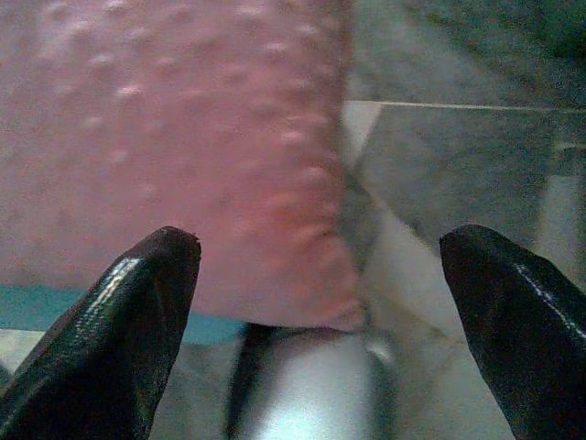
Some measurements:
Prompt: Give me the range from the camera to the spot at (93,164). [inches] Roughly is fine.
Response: About 6 in from the camera.

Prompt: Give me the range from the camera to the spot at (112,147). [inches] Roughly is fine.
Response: About 6 in from the camera.

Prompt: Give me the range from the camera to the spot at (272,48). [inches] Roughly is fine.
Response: About 6 in from the camera.

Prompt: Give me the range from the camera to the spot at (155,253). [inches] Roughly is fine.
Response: About 3 in from the camera.

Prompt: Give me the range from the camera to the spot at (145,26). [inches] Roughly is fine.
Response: About 6 in from the camera.

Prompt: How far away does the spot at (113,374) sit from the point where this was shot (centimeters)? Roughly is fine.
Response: Somewhere near 6 cm.

